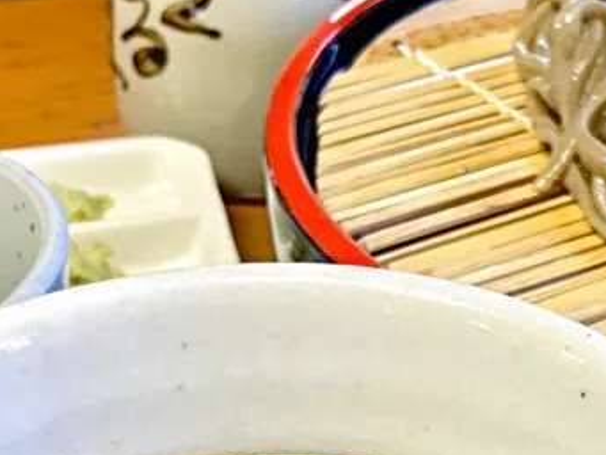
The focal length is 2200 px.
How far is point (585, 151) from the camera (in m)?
0.434
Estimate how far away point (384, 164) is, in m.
0.435
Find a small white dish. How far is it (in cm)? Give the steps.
Location: (143, 199)
Opposite edges: (13, 148), (239, 253)
Size in pixels = sqrt((239 - 13)**2 + (253 - 148)**2) = 249 px
Physical size ~ 5.5 cm
Distance = focal length * physical size / size in pixels = 2200 * 5.5 / 249 = 48.6 cm
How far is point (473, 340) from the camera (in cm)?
32.5
